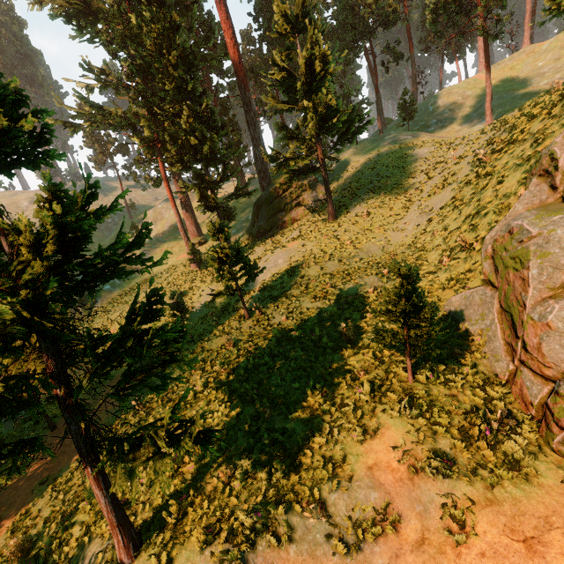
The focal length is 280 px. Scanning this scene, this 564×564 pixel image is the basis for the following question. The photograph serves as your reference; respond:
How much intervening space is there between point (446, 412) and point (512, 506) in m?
2.01

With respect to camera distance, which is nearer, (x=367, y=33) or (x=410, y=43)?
(x=367, y=33)

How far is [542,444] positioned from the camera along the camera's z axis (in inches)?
254

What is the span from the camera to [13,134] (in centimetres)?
455

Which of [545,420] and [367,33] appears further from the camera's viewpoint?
[367,33]

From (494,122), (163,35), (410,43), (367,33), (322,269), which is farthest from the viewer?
(410,43)

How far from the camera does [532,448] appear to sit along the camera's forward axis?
6.41 m

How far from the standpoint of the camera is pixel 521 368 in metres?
7.35

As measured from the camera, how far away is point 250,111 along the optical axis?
102 feet

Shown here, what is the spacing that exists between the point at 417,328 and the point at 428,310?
583 mm

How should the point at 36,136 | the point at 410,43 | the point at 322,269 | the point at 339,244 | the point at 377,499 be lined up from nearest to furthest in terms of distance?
the point at 36,136, the point at 377,499, the point at 322,269, the point at 339,244, the point at 410,43

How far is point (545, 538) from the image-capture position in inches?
204

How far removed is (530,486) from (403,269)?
17.0 feet

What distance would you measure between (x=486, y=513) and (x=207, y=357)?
1318 centimetres

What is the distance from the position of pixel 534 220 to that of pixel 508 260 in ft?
3.92

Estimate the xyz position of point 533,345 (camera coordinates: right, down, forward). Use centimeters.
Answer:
(612, 153, 686)

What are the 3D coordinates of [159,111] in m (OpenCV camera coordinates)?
(-11.67, -16.19, 26.78)

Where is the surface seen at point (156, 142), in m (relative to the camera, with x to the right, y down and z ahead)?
(-13.30, -14.79, 29.86)

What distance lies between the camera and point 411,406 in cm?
752

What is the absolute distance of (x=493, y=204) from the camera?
1187 cm

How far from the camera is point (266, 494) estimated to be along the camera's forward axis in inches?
282

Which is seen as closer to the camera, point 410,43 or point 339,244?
point 339,244

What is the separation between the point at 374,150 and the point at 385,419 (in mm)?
35286
